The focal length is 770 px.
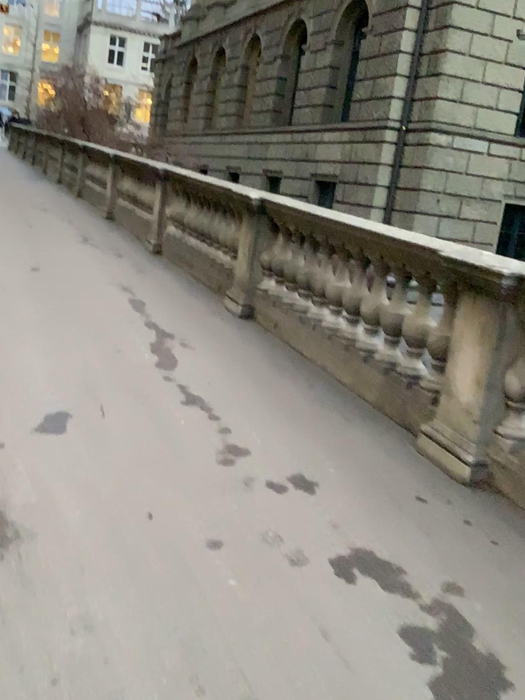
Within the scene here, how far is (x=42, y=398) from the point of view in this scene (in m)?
4.10

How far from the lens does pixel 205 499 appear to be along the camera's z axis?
3.28m

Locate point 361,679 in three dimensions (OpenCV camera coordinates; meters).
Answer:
(0.29, 0.96, 2.32)

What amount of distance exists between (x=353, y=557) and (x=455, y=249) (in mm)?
1677

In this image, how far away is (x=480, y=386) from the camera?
3.77 meters

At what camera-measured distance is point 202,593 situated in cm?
263

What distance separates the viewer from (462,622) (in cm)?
268

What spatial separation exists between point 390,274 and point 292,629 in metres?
2.74

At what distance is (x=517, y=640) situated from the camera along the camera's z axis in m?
2.63

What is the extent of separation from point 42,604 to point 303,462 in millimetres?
1629

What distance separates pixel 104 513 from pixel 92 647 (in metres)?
0.81

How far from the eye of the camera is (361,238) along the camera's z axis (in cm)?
491

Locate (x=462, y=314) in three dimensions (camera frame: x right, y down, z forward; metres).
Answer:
(0.99, -0.18, 3.85)

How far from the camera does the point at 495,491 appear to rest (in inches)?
145

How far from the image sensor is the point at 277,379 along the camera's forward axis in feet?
16.4

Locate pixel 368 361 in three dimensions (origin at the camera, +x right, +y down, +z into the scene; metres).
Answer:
(0.66, 0.07, 4.86)

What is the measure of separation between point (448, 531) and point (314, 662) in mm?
1112
